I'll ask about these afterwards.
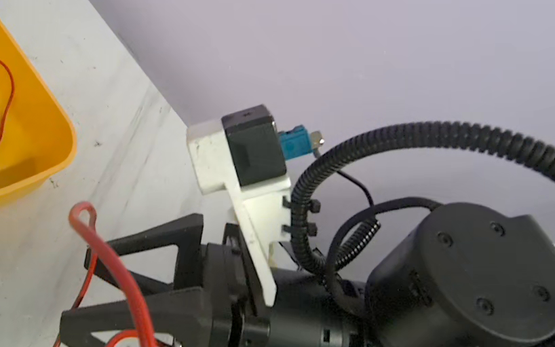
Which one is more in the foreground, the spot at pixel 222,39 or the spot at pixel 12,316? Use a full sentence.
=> For the spot at pixel 222,39 versus the spot at pixel 12,316, closer to the camera is the spot at pixel 12,316.
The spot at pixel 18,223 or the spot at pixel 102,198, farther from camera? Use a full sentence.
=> For the spot at pixel 18,223 versus the spot at pixel 102,198, the deeper object is the spot at pixel 102,198.
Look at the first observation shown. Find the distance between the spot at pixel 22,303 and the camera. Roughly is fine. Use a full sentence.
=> The estimated depth of the spot at pixel 22,303 from the camera is 0.39 metres.
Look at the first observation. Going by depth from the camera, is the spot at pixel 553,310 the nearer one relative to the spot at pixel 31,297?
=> yes
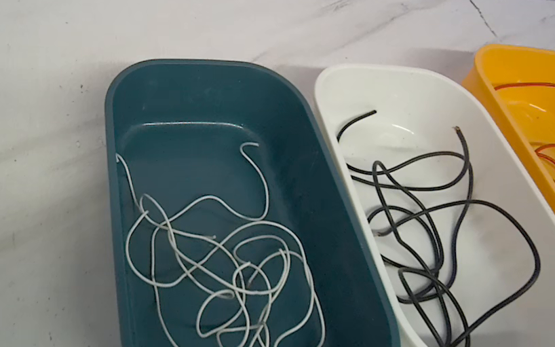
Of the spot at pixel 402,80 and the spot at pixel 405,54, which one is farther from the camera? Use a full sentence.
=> Looking at the spot at pixel 405,54 and the spot at pixel 402,80, the one further back is the spot at pixel 405,54.
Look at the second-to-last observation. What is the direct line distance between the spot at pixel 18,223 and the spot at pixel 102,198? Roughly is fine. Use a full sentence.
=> The distance from the spot at pixel 18,223 to the spot at pixel 102,198 is 0.11 metres.
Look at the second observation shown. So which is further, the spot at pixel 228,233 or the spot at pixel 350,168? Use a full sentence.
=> Given the spot at pixel 228,233 and the spot at pixel 350,168, the farther one from the lens is the spot at pixel 350,168.
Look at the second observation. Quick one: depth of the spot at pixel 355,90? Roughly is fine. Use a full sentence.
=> The spot at pixel 355,90 lies at roughly 0.45 metres from the camera.
